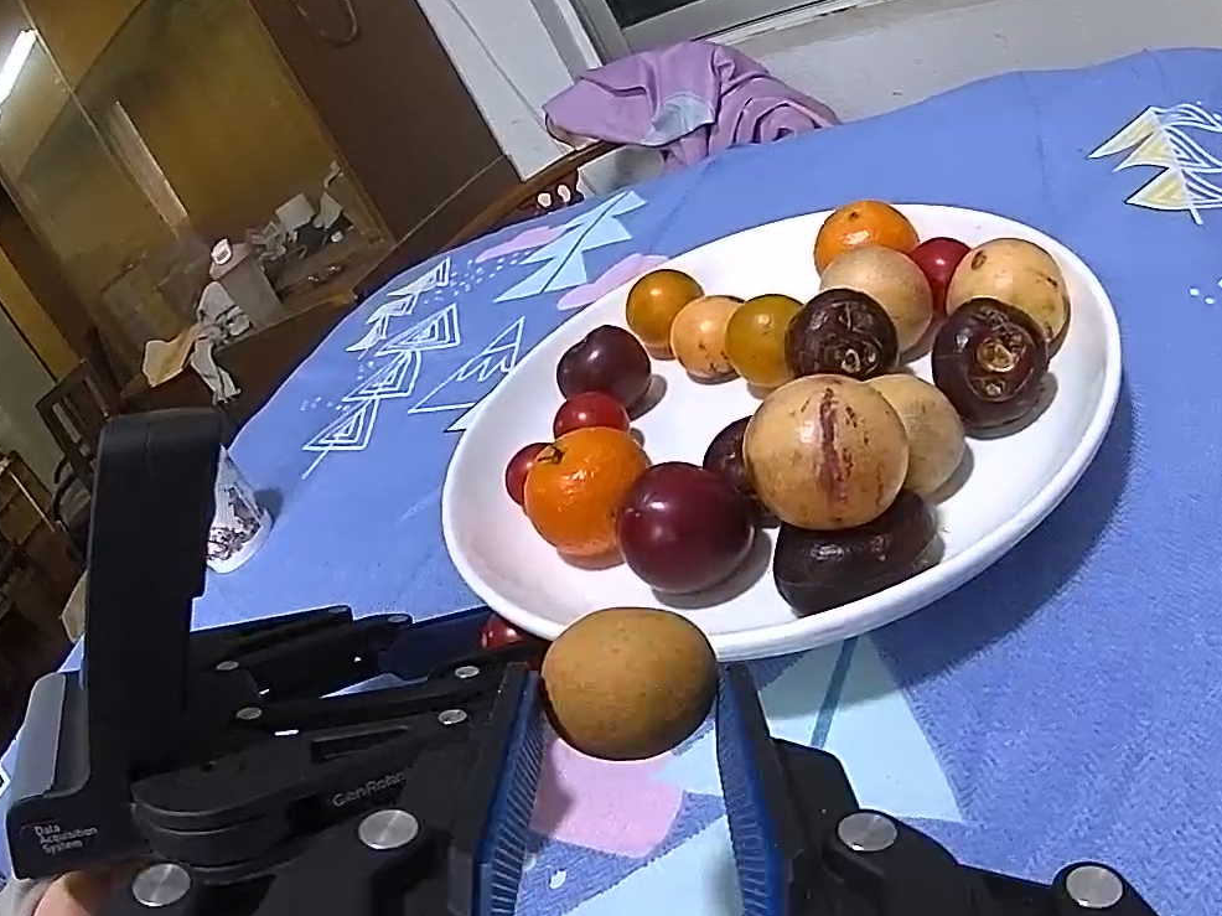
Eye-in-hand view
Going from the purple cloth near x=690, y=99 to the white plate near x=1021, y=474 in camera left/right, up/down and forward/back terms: 3 centimetres right, 57 centimetres down and 80 centimetres back.
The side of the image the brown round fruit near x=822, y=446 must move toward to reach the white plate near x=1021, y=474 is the right.
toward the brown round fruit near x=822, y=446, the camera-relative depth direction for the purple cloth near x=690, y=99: closer
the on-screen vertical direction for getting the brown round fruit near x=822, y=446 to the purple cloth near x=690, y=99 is up
